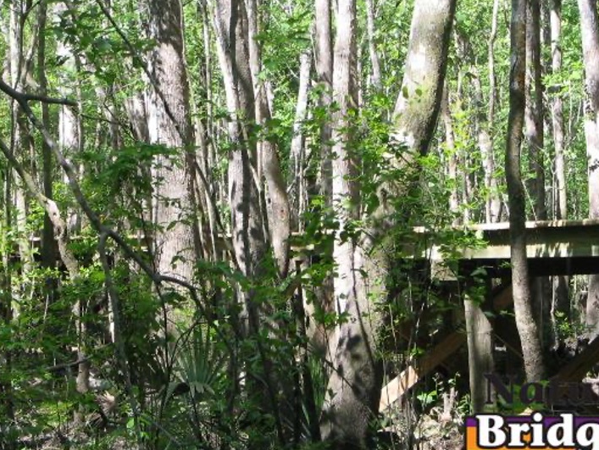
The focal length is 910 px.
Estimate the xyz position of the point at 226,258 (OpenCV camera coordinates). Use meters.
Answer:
(-0.86, 0.40, 10.67)

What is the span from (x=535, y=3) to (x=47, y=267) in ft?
22.6

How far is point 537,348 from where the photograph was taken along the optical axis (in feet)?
25.6

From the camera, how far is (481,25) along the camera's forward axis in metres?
26.3

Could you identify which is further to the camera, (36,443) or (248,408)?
(36,443)

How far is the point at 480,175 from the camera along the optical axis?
106ft

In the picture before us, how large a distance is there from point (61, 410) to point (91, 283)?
48.6 inches

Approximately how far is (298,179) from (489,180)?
181 inches

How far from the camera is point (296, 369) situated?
22.6 feet

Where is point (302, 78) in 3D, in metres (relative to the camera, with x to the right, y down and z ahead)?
(0.06, -3.46, 21.44)

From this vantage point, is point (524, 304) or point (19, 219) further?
point (19, 219)

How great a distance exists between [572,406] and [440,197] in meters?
2.78

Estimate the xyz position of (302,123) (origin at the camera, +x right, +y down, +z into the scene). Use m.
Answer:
(0.03, -0.78, 6.93)

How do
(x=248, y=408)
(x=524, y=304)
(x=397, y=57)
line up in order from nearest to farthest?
(x=248, y=408) → (x=524, y=304) → (x=397, y=57)

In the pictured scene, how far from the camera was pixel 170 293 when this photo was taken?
5.93m

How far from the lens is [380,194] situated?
7.52 m

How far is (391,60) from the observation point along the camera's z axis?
27.6 meters

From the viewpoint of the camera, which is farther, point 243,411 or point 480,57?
point 480,57

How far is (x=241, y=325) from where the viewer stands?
7253 mm

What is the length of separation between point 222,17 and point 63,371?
4.66 metres

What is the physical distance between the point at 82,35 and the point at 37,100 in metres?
0.93

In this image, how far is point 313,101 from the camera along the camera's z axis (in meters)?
18.2

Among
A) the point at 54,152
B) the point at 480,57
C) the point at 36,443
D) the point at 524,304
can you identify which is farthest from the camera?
the point at 480,57
